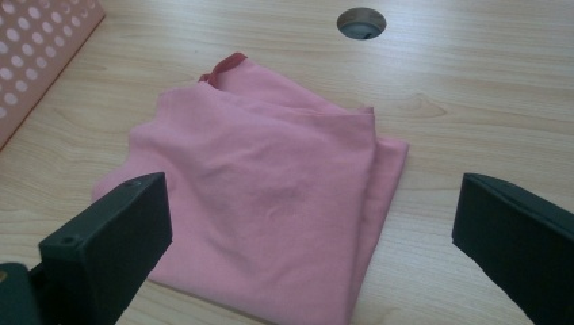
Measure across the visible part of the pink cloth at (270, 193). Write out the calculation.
Physical size ≈ 19.8 cm
Opposite edges: (130, 143), (379, 232)
Apparent size = √((379 - 130)² + (232 - 143)²) = 264 px
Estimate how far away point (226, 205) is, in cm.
19.3
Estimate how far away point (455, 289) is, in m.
0.183
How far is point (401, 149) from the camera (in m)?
0.217
